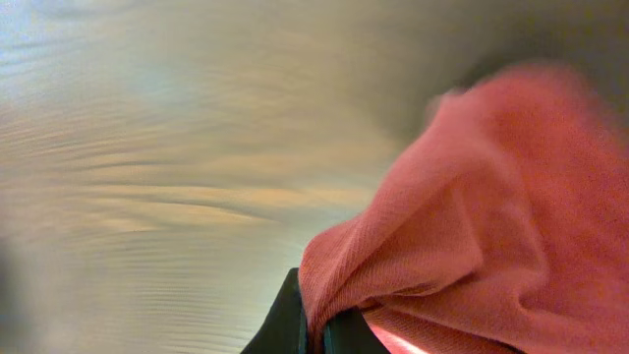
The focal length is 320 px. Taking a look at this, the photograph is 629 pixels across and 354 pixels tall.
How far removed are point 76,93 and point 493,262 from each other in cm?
41.4

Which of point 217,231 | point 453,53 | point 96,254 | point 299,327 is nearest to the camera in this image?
point 299,327

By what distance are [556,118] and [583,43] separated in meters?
0.039

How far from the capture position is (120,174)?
11.91 inches

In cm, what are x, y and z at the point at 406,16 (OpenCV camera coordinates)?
(5.8, -9.8, 19.5)

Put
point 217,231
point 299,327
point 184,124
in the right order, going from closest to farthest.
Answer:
point 299,327
point 217,231
point 184,124

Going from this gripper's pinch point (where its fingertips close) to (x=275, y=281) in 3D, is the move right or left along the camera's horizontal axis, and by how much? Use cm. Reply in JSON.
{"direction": "left", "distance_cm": 2.5}

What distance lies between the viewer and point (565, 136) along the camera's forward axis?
0.518ft

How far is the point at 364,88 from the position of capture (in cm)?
20.4

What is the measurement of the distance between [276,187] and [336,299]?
6.32 inches

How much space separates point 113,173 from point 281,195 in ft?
0.622

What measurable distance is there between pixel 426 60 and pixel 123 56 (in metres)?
0.284

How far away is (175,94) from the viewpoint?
0.276 metres

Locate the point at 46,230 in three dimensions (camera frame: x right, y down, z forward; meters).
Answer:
(-0.297, 0.061, 0.353)

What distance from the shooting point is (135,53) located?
302mm

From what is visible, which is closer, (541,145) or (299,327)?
(299,327)

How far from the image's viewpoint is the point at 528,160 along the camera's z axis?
0.165 meters

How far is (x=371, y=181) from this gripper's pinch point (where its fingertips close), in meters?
0.115

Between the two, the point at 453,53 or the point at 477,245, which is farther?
the point at 453,53

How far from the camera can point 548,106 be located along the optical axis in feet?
0.527

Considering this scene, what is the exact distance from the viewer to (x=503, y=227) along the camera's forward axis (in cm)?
16.3

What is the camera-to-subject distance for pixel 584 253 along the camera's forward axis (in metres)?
0.154

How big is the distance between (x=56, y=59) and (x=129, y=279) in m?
0.271

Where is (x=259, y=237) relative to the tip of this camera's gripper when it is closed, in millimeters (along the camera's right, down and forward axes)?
(-37, 10, 137)

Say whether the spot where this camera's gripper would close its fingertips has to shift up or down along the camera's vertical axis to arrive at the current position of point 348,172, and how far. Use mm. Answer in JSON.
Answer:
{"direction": "up", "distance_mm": 37}

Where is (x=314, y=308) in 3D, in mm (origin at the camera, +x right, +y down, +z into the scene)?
(1, 28, 68)
